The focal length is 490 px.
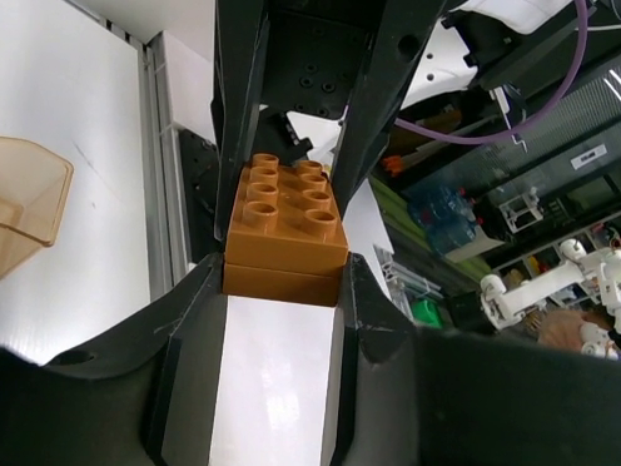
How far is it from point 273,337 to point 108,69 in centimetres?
37.1

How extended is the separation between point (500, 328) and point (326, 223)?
3.374 ft

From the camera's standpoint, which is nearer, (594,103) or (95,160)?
(95,160)

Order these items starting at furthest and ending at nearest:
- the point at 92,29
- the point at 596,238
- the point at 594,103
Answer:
the point at 596,238 > the point at 594,103 > the point at 92,29

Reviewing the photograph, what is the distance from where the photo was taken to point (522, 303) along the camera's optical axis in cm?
106.5

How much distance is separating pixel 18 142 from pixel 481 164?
4.366 meters

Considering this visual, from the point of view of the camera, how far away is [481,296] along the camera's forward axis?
1.083 m

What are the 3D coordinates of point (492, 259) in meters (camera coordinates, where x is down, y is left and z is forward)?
(0.259, -1.767, 4.899)

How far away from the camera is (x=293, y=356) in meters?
0.585

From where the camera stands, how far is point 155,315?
9.6 centimetres

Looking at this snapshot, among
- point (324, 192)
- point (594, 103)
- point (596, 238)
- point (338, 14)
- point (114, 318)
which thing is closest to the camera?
point (324, 192)

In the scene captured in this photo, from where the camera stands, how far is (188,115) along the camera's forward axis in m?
0.640

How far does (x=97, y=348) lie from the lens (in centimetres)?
7.8

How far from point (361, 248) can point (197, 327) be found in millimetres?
829

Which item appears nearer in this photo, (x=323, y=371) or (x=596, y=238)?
(x=323, y=371)

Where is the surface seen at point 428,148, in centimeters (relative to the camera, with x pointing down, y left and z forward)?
(-72.3, -100.5, 423.7)

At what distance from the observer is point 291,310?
2.069 feet

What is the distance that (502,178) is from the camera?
4.466 metres

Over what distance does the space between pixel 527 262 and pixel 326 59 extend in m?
4.991

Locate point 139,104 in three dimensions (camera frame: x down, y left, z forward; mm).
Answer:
(-156, 208, 581)

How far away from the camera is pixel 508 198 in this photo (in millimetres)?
4591

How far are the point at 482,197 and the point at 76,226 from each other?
178.76 inches
